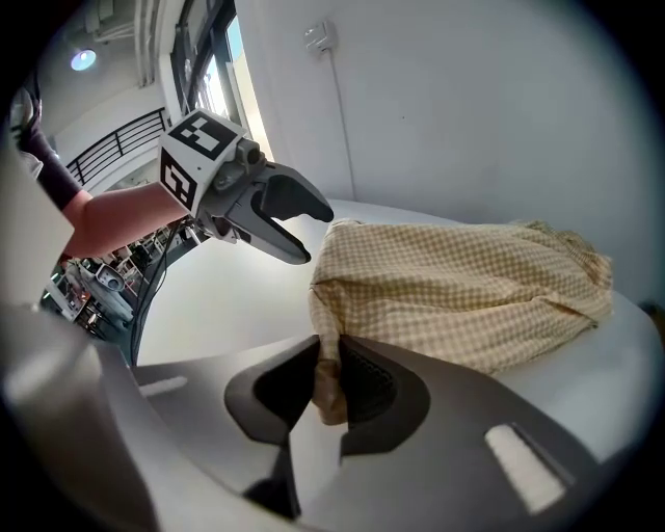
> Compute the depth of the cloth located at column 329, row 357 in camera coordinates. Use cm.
9.4
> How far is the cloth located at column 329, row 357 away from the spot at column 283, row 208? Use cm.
18.4
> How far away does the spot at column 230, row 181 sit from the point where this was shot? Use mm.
131
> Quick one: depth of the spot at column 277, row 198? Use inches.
7.5
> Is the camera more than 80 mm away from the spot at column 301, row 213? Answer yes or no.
Yes
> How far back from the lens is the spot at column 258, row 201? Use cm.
15.8
